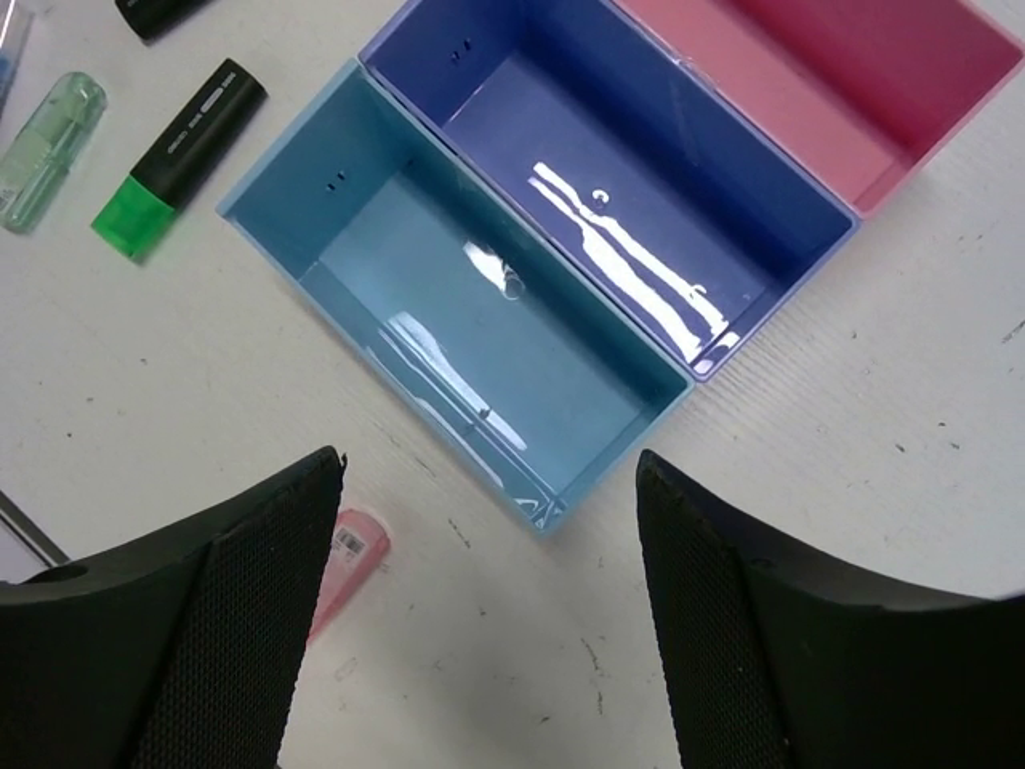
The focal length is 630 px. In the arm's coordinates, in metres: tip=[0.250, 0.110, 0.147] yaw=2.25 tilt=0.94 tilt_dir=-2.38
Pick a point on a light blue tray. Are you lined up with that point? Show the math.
Light blue tray: pixel (481, 321)
Spot straight below the gripper: (533, 446)
Gap right in the picture ~ -0.024 m
Gap up in the picture ~ 0.056 m
Picture right, in the arm's axes = (cos(yaw), sin(yaw)) = (cos(2.25), sin(2.25)) = (-0.628, 0.778)
Picture up, in the arm's axes = (-sin(yaw), cos(yaw)) = (-0.778, -0.628)
Move = gap right * picture right + gap up * picture up = -0.024 * (-0.628, 0.778) + 0.056 * (-0.778, -0.628) = (-0.028, -0.054) m
Target = tip + move = (0.250, 0.110) + (-0.028, -0.054) = (0.222, 0.056) m
Distance to move = sqrt((-0.028)**2 + (-0.054)**2) = 0.061 m
Lined up (within 0.02 m)? 0.061 >= 0.02, so no
